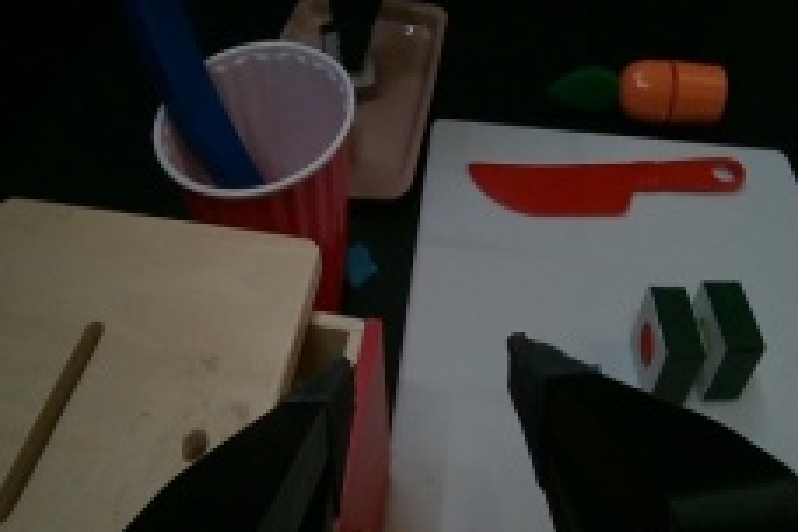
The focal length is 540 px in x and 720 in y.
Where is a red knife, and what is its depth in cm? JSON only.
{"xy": [540, 190], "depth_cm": 37.7}
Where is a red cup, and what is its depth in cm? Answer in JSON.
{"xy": [292, 106], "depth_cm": 30.6}
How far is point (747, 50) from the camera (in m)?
0.470
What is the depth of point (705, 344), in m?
0.277
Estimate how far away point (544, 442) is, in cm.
12.4
